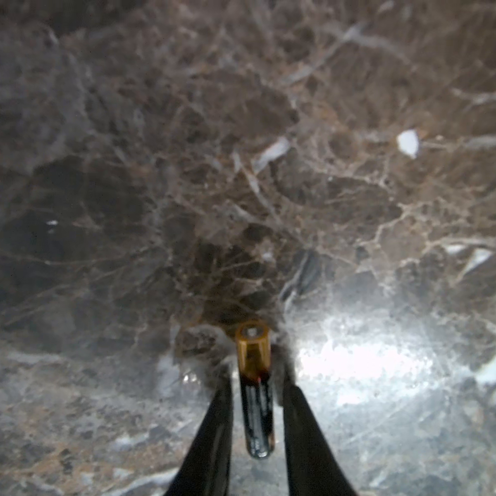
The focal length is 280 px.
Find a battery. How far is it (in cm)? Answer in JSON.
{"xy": [254, 355], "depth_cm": 8.4}
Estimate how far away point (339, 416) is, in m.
0.101
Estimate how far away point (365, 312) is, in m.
0.090
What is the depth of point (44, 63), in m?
0.068
